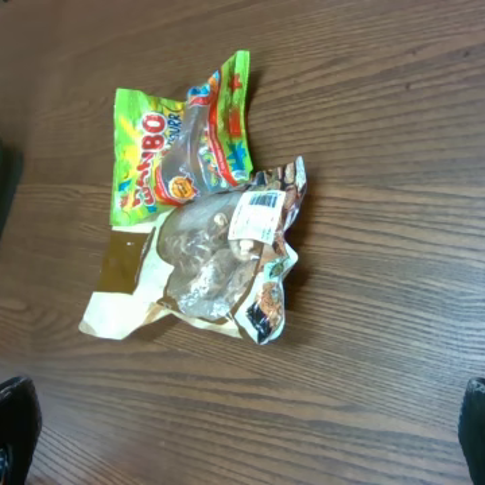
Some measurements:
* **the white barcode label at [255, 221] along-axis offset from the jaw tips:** 25.3 centimeters
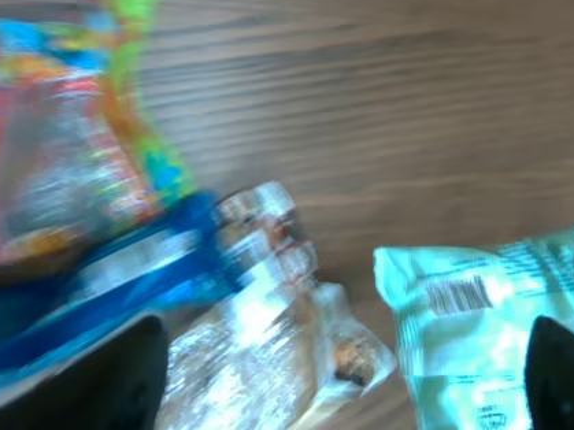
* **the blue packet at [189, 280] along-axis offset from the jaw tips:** 11.2 centimeters
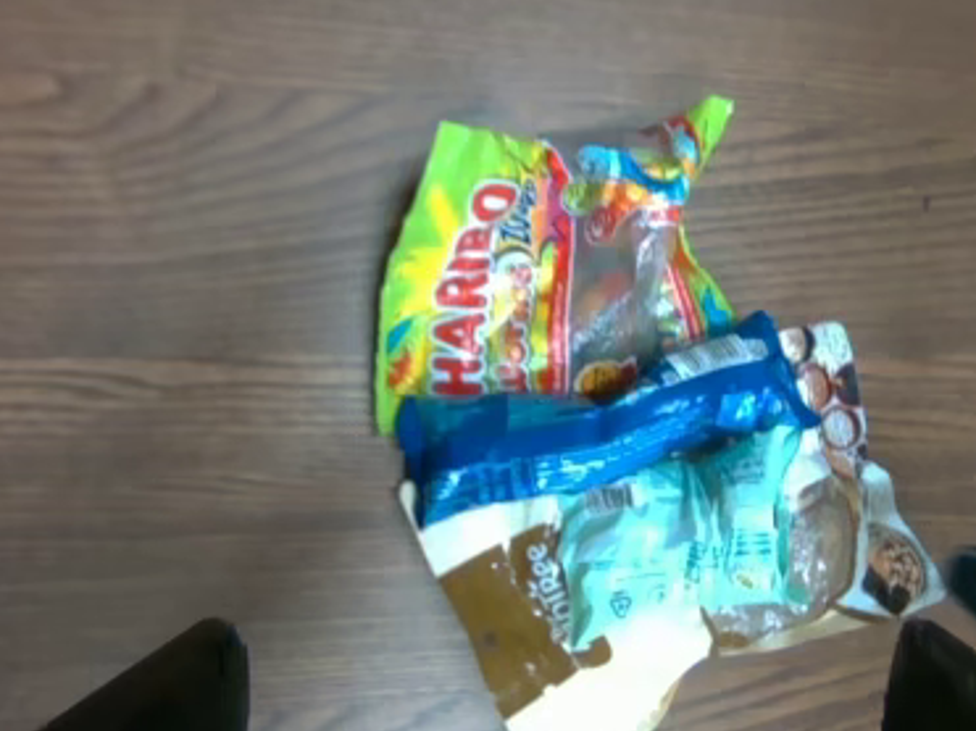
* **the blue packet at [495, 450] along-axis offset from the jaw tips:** 24.2 centimeters
